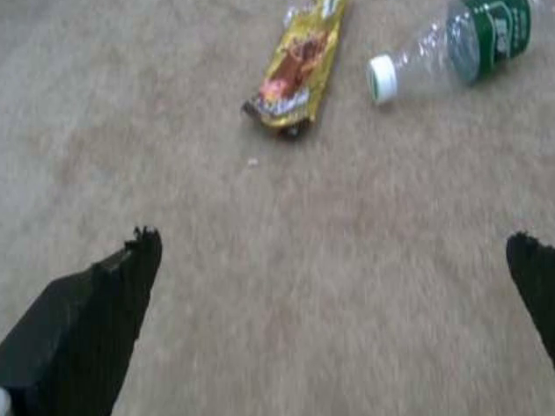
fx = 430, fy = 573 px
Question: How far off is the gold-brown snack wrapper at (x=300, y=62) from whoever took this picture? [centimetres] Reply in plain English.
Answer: The estimated depth of the gold-brown snack wrapper at (x=300, y=62) from the camera is 47.6 centimetres.

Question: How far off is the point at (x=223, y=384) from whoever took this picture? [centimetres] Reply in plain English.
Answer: The estimated depth of the point at (x=223, y=384) from the camera is 28.2 centimetres.

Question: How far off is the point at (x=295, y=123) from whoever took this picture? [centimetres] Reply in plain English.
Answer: The estimated depth of the point at (x=295, y=123) from the camera is 40.7 centimetres.

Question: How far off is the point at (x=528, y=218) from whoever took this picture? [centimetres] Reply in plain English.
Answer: The estimated depth of the point at (x=528, y=218) from the camera is 31.8 centimetres.

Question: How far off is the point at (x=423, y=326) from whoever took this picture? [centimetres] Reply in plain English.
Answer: The estimated depth of the point at (x=423, y=326) from the camera is 28.2 centimetres.

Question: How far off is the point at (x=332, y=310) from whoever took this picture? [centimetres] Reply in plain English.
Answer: The estimated depth of the point at (x=332, y=310) from the camera is 30.2 centimetres.

